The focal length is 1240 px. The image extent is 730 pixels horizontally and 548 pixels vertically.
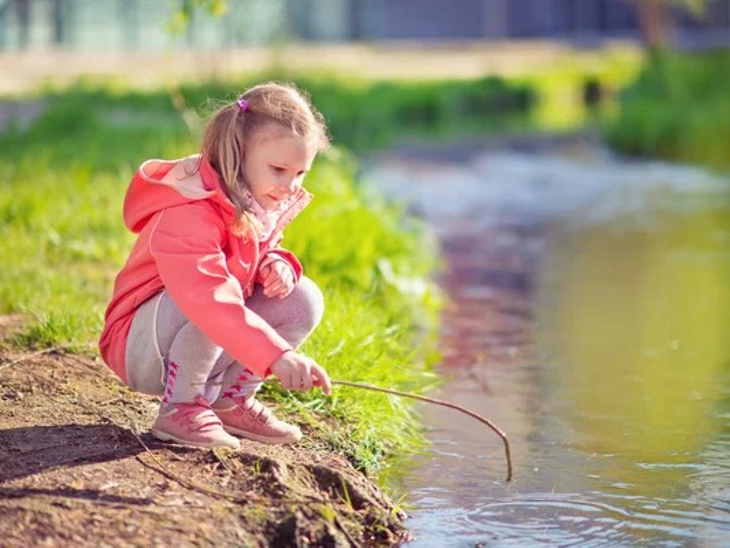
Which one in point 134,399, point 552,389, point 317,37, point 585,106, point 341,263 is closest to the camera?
point 134,399

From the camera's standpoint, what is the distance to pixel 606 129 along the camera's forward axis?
43.8 ft

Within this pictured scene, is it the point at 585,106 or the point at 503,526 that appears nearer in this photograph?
the point at 503,526

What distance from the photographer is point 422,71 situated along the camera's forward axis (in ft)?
65.0

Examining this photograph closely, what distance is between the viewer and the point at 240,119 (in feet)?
9.48

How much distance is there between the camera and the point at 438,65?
2071 cm

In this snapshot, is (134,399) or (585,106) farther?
(585,106)

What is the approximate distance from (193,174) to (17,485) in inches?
32.1

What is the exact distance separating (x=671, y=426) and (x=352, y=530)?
150 centimetres

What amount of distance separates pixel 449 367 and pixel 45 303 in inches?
60.1

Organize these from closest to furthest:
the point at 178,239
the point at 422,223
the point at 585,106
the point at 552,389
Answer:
the point at 178,239 → the point at 552,389 → the point at 422,223 → the point at 585,106

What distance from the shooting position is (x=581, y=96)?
62.6 feet

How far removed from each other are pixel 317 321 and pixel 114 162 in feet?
14.7

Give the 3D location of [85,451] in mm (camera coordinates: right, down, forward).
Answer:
(-675, 428, 2994)

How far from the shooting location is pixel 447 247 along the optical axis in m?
7.95

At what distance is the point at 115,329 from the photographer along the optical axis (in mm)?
3097

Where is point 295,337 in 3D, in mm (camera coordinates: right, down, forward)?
(-176, 160, 3114)

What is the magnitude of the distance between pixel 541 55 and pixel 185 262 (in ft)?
69.7

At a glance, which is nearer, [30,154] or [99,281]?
[99,281]

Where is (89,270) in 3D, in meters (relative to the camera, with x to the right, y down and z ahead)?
(-1.13, -0.01, 5.09)

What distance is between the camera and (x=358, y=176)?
295 inches

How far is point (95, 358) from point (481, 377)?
4.93 ft

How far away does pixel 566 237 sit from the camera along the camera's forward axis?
8228 millimetres
